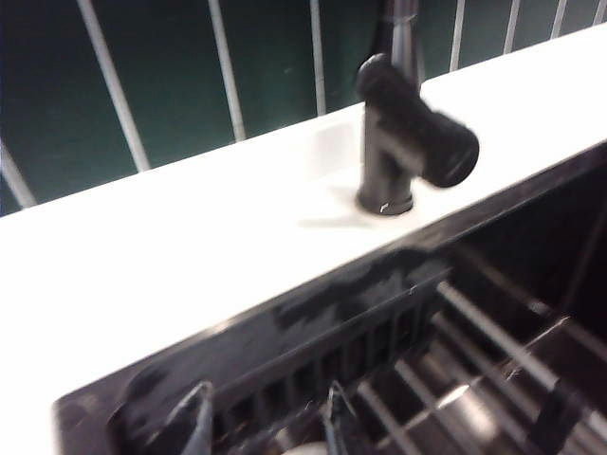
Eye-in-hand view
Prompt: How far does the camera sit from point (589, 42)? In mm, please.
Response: 508 mm

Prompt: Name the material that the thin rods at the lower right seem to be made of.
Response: Metal

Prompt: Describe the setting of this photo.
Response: It looks like a kitchen sink area with a green tiled wall behind it.

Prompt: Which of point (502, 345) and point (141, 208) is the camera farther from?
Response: Point (141, 208)

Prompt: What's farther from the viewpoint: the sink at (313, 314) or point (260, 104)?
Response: Point (260, 104)

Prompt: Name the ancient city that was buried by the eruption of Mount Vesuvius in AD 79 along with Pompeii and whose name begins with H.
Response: Herculaneum

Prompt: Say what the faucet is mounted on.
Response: The faucet is mounted on the white countertop.

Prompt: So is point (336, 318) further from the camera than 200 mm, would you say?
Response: Yep

